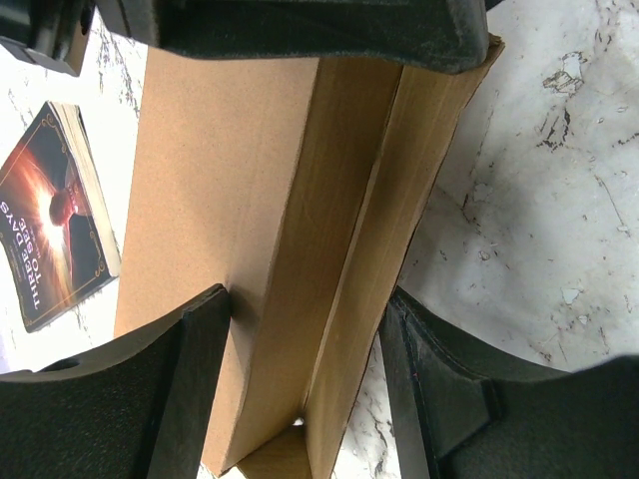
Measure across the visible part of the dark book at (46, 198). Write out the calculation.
Real size ≈ 15.1 cm
Endpoints: (27, 129), (75, 305)
Apparent size = sqrt((75 - 27)^2 + (305 - 129)^2) = 182 px
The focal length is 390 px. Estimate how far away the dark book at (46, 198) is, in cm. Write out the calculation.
Distance = focal length * real size / apparent size = 390 * 15.1 / 182 = 32.4 cm
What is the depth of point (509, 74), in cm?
12.9
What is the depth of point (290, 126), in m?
0.120
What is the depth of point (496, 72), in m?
0.132
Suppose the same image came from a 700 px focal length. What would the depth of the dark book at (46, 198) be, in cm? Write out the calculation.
Distance = focal length * real size / apparent size = 700 * 15.1 / 182 = 58.1 cm
